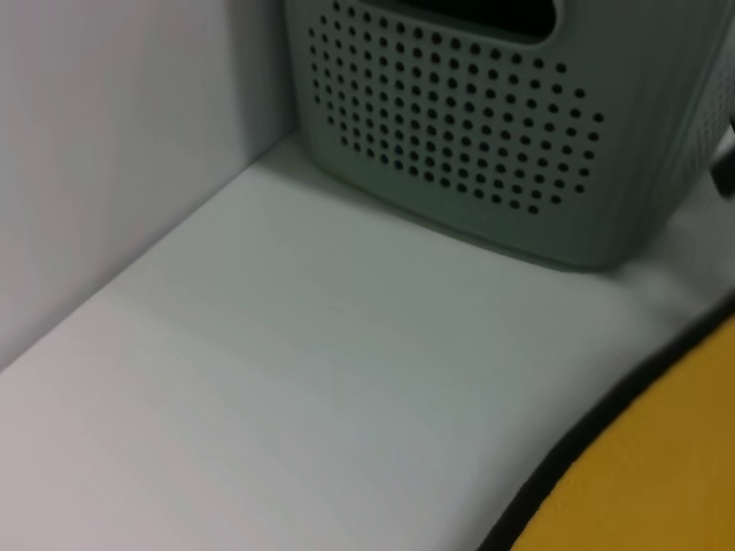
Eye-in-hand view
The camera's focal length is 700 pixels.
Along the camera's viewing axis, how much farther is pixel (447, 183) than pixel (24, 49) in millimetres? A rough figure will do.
96
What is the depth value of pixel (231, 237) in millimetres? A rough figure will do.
399
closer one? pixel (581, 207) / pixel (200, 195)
pixel (581, 207)
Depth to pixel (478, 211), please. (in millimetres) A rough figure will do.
380
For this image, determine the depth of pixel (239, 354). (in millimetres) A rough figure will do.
336
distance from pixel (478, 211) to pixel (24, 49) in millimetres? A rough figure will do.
228
